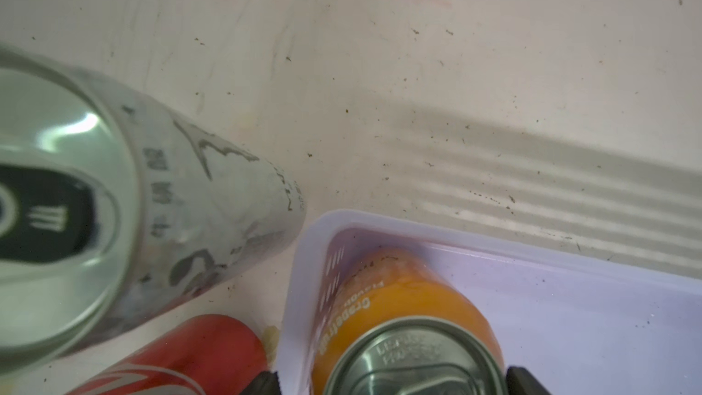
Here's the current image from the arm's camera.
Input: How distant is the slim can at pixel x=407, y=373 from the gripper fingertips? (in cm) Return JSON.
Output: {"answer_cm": 1.1}
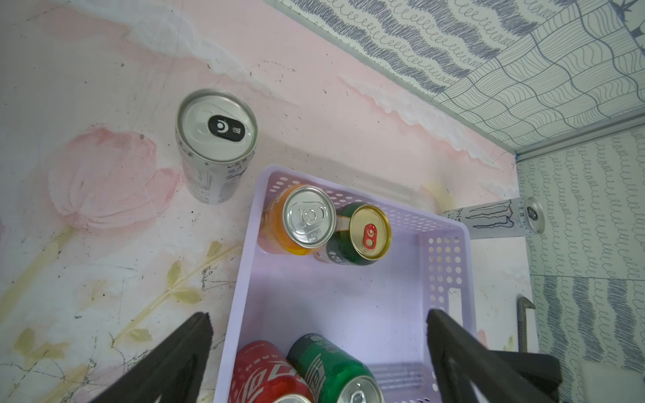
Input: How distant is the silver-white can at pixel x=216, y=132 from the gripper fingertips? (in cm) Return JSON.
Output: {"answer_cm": 13.4}
